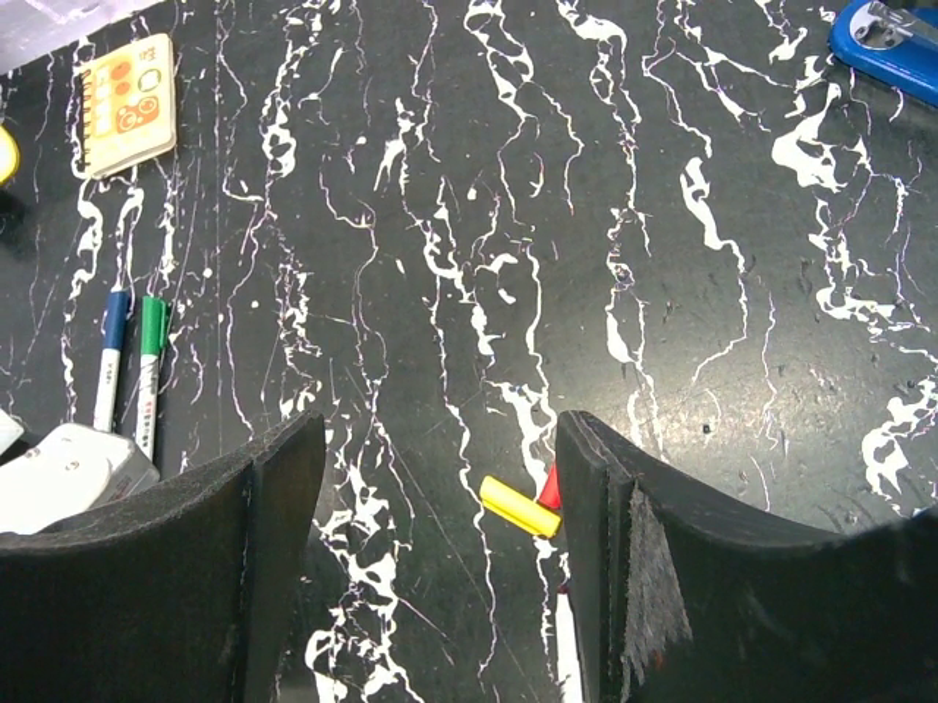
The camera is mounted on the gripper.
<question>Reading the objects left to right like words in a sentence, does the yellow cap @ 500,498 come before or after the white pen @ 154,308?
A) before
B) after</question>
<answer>B)</answer>
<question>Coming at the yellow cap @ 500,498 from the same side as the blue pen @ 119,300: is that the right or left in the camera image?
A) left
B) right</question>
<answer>A)</answer>
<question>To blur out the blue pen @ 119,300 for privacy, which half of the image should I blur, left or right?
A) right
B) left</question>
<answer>B)</answer>
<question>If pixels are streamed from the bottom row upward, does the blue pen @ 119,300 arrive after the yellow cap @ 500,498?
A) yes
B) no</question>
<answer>A)</answer>
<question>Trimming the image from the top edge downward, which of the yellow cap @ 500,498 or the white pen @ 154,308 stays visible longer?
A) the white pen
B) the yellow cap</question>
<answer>B)</answer>
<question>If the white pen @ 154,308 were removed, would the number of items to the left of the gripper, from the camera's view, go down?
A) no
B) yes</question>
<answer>B)</answer>
